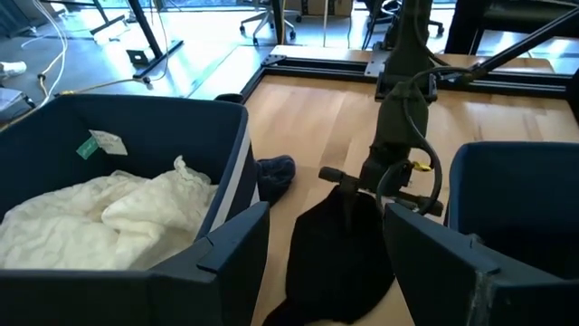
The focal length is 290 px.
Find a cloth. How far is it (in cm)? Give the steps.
Location: (340, 274)
Edge pixels: (290, 252), (391, 283)
Size in pixels = √((391 - 290)² + (283 - 252)²) = 106 px
True size ≈ 15.4 cm
Distance = focal length · true size / size in pixels = 290 · 15.4 / 106 = 42.1 cm
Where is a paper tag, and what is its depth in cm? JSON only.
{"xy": [109, 141], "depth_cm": 39.0}
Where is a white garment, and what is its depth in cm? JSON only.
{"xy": [119, 221], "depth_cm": 27.2}
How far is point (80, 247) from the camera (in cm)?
29.1
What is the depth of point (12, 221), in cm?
30.5
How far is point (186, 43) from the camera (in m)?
3.26
